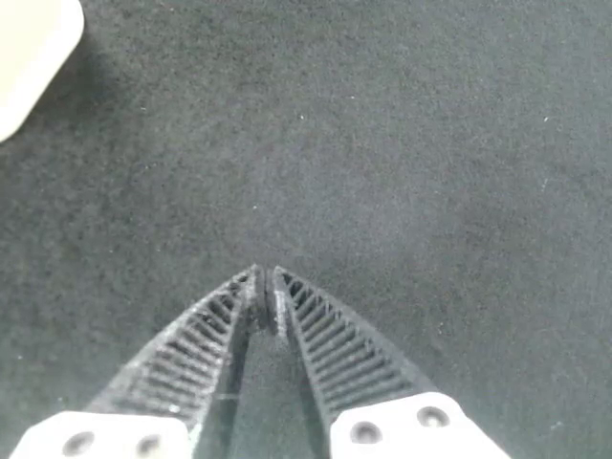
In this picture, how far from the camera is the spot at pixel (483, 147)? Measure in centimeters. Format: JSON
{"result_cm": 19.9}

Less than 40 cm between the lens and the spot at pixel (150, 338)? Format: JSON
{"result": true}

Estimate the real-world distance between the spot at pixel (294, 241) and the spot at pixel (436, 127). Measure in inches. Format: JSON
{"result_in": 3.3}

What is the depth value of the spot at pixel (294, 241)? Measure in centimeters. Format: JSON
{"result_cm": 16.9}

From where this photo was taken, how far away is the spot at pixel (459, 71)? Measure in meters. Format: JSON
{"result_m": 0.200}

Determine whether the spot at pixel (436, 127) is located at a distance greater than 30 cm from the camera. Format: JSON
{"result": false}

